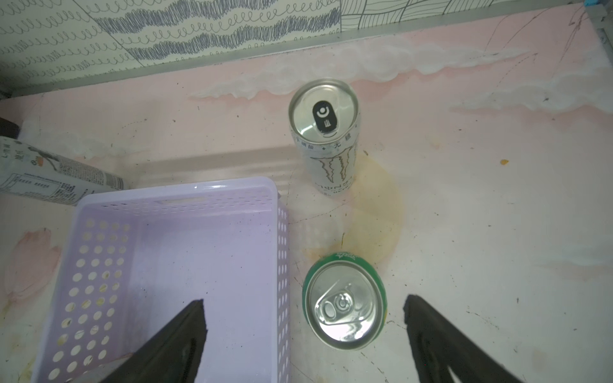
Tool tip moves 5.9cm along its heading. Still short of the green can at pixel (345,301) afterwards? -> no
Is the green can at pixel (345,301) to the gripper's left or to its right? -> right
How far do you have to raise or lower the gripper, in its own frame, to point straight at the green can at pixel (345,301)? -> 4.9cm down
